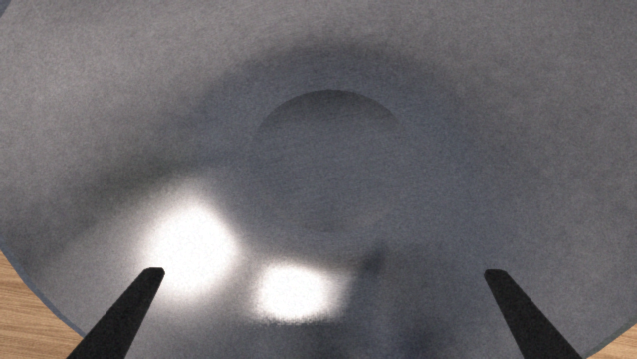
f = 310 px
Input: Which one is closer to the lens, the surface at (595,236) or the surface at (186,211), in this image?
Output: surface at (595,236)
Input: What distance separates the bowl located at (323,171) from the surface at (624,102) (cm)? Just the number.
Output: 10.1
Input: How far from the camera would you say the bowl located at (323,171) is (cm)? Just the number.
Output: 14.4
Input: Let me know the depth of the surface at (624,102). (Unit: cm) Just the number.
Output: 7.4
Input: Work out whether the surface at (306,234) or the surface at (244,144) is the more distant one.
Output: surface at (306,234)
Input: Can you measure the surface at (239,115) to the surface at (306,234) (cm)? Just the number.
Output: 7.3
